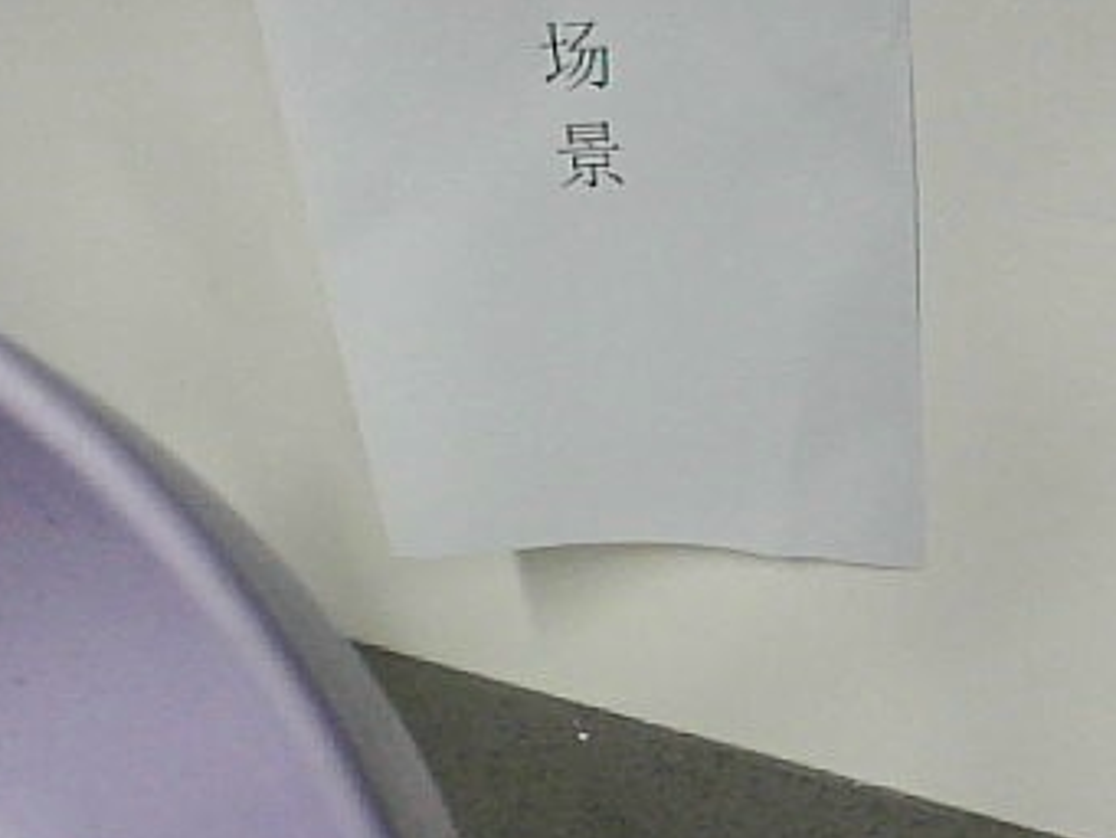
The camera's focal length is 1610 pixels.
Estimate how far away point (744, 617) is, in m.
0.642
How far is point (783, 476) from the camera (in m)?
0.574
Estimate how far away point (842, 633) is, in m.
0.618
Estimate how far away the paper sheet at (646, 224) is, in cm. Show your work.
True size: about 20.1 cm
Edge pixels: (315, 224), (914, 224)
Size in the image = 914 - 315 = 599 px
Depth = focal length * true size / size in the image = 1610 * 20.1 / 599 = 54.0 cm
